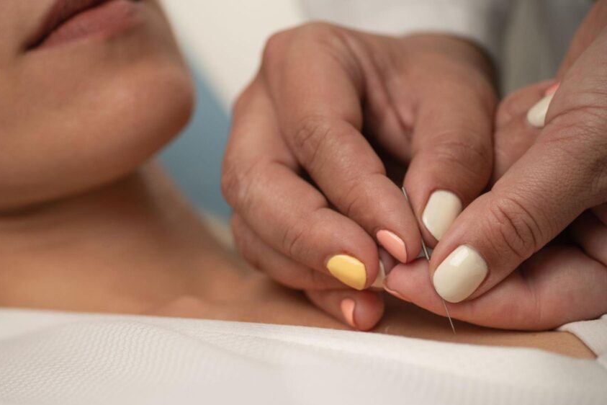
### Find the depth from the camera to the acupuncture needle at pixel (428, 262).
The camera is 9.1 inches from the acupuncture needle at pixel (428, 262).

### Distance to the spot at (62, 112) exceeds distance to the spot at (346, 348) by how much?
2.7 inches more distance.

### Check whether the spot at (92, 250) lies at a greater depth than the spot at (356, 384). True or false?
true

